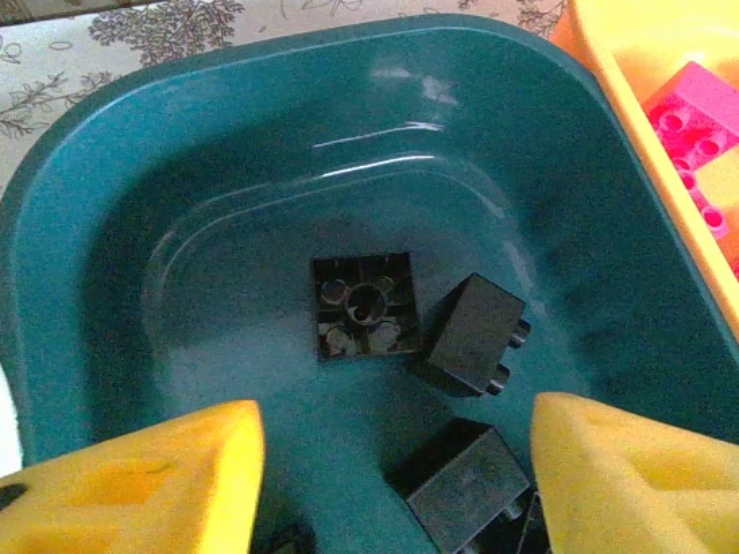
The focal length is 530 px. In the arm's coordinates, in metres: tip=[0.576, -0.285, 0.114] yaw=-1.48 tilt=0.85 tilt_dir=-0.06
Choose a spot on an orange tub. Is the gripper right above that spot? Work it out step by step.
Orange tub: pixel (599, 55)
Going straight down, the gripper lands at: (355, 432)
Error right in the image ≈ 0.062 m
Error up in the image ≈ 0.099 m
Image right, in the arm's axes = (cos(yaw), sin(yaw)) = (cos(-1.48), sin(-1.48)) = (0.091, -0.996)
Image up, in the arm's axes = (-sin(yaw), cos(yaw)) = (0.996, 0.091)
Move = error right × image right + error up × image up = 0.062 × (0.091, -0.996) + 0.099 × (0.996, 0.091) = (0.104, -0.053) m
Goal = tip + move = (0.576, -0.285) + (0.104, -0.053) = (0.680, -0.338) m
Length of the move = √(0.104² + (-0.053)²) = 0.117 m
Lined up (within 0.02 m)? 0.117 ≥ 0.02, so no
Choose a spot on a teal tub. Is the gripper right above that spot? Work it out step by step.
Teal tub: pixel (221, 109)
Going straight down, the gripper lands at: (355, 432)
Error right in the image ≈ -0.044 m
Error up in the image ≈ 0.084 m
Image right, in the arm's axes = (cos(yaw), sin(yaw)) = (cos(-1.48), sin(-1.48)) = (0.091, -0.996)
Image up, in the arm's axes = (-sin(yaw), cos(yaw)) = (0.996, 0.091)
Move = error right × image right + error up × image up = -0.044 × (0.091, -0.996) + 0.084 × (0.996, 0.091) = (0.080, 0.051) m
Goal = tip + move = (0.576, -0.285) + (0.080, 0.051) = (0.656, -0.234) m
Length of the move = √(0.080² + 0.051²) = 0.095 m
Lined up (within 0.02 m)? 0.095 ≥ 0.02, so no
